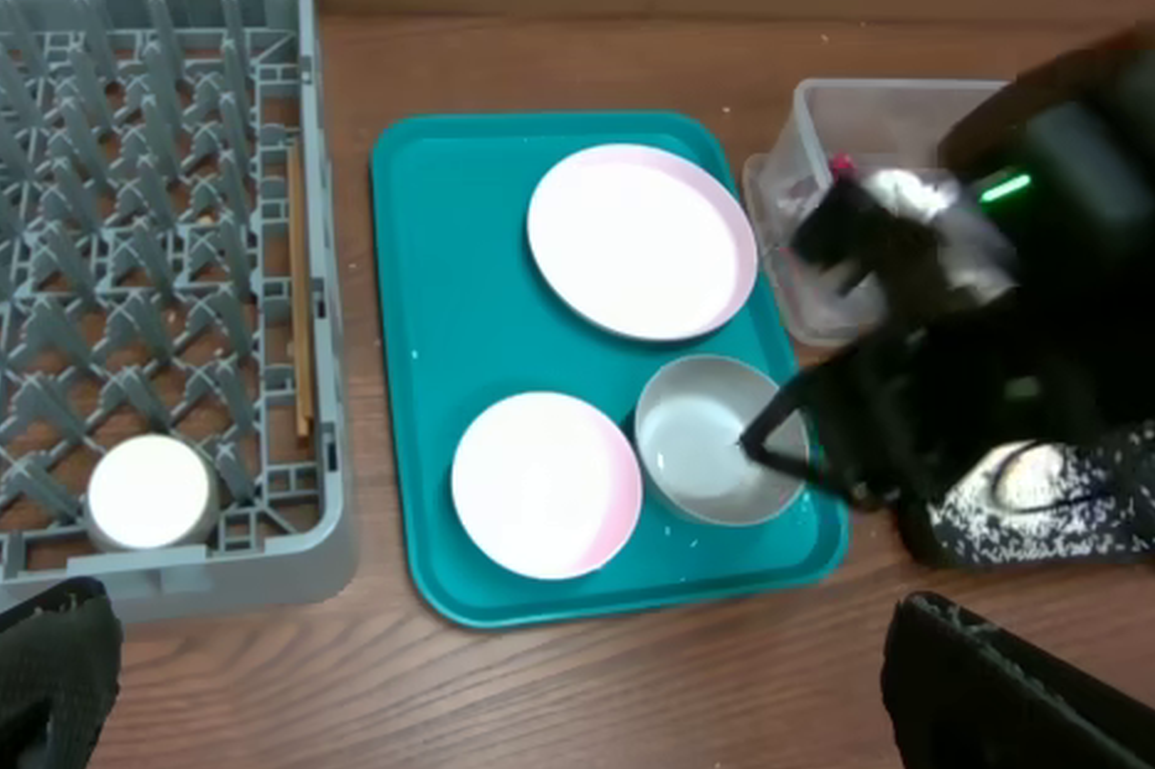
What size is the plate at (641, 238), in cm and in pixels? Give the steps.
True span ≈ 18.7 cm
Opposite edges: (535, 189), (747, 295)
Span in the image = √((747 − 535)² + (295 − 189)²) = 237 px
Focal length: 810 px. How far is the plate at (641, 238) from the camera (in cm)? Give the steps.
Distance = focal length × true span / span in the image = 810 × 18.7 / 237 = 63.9 cm
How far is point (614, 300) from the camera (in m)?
0.622
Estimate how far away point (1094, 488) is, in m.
0.606
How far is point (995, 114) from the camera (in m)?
0.261
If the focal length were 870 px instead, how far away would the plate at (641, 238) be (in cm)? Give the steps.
Distance = focal length × true span / span in the image = 870 × 18.7 / 237 = 68.6 cm
